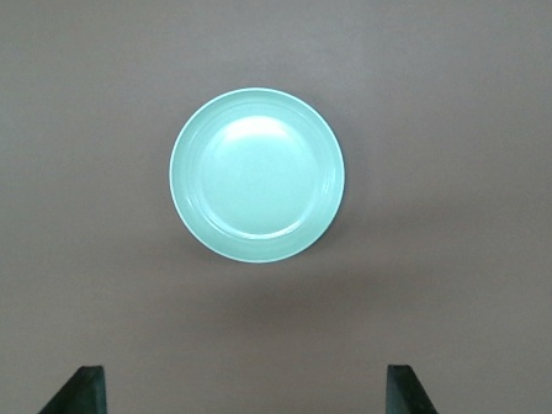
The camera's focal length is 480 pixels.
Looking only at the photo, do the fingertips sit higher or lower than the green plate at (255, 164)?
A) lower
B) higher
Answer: A
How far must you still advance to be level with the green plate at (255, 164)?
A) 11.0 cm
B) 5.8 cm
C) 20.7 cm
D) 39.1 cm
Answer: D
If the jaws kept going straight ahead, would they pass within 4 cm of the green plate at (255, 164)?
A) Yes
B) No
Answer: B
